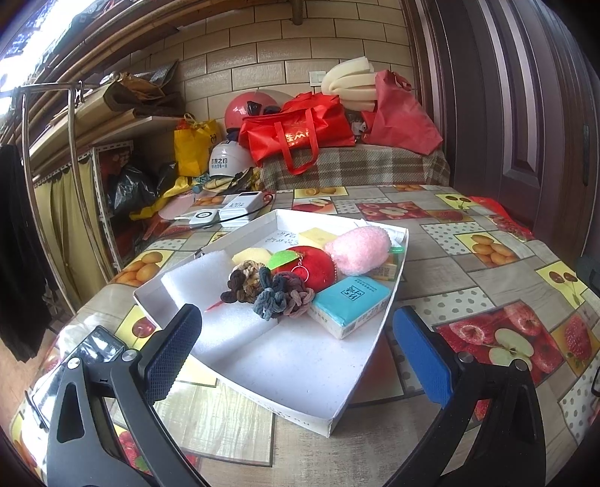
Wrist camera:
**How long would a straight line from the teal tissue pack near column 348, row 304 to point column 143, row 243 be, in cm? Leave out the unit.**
100.4

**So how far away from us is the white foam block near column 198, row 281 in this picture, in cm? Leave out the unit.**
21.8

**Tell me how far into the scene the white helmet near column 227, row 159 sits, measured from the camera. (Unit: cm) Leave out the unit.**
87.9

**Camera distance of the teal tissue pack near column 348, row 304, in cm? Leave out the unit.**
20.6

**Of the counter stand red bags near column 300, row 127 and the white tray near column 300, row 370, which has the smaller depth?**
white tray

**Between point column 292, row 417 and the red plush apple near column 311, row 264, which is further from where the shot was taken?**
red plush apple near column 311, row 264

